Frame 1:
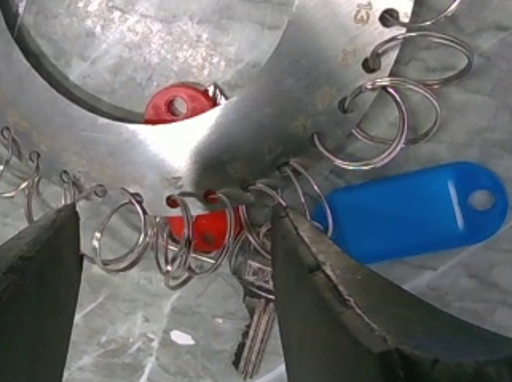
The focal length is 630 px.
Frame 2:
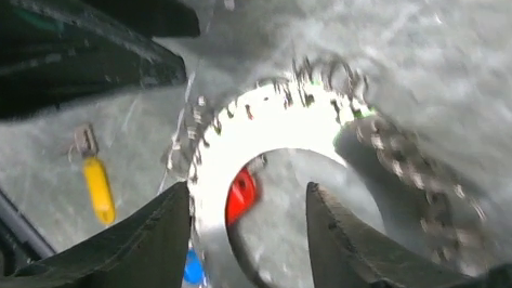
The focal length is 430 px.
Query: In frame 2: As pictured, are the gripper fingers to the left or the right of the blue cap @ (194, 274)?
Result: Right
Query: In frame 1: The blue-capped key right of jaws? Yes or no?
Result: Yes
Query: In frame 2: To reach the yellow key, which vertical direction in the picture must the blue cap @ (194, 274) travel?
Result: Up
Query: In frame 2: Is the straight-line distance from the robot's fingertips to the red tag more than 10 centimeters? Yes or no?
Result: No
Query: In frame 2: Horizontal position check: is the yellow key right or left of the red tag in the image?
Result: Left
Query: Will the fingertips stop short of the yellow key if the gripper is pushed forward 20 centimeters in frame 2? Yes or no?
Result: No
